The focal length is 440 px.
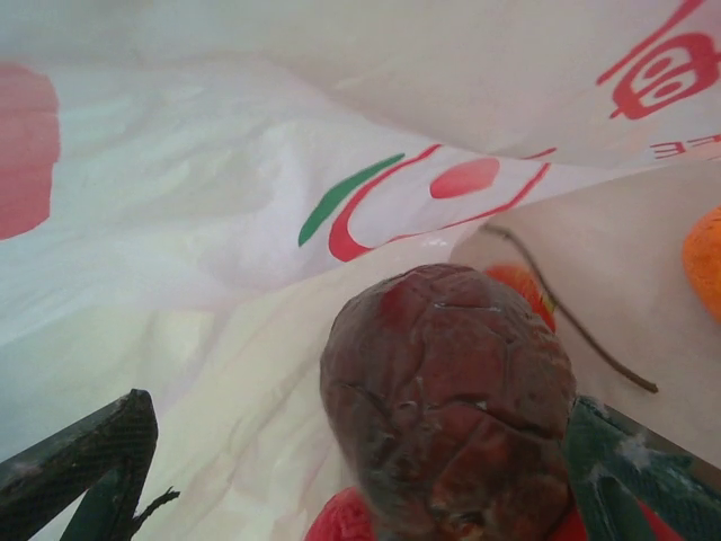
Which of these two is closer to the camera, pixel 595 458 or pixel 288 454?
pixel 595 458

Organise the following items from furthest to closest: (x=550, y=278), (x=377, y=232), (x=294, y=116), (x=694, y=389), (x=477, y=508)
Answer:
(x=294, y=116) > (x=377, y=232) > (x=550, y=278) > (x=694, y=389) > (x=477, y=508)

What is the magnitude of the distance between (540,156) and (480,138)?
0.116 feet

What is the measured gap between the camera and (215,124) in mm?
339

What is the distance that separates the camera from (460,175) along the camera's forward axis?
0.796ft

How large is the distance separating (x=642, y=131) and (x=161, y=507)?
30.2cm

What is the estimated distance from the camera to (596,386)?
175 mm

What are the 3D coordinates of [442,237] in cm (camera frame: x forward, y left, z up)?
(23.0, -4.4, 1.6)

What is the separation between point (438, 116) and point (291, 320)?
0.490ft

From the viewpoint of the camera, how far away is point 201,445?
22.6cm

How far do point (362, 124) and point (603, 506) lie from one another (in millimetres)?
253

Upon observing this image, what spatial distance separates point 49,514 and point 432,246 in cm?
19.1

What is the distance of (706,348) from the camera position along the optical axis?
0.551 ft

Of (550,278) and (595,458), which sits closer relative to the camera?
(595,458)

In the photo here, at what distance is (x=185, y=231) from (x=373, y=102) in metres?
0.154

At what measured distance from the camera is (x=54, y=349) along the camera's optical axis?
0.298 metres

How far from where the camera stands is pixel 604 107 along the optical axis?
0.230 metres

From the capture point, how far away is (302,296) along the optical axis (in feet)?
0.802

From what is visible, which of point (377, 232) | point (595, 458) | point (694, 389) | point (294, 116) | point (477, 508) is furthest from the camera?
point (294, 116)

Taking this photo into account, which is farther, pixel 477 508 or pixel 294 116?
pixel 294 116

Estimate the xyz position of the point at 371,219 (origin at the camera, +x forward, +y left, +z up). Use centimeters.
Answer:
(25.2, -0.8, 2.7)

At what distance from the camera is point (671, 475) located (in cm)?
6.3

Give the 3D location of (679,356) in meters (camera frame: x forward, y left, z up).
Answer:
(0.170, -0.124, -0.034)
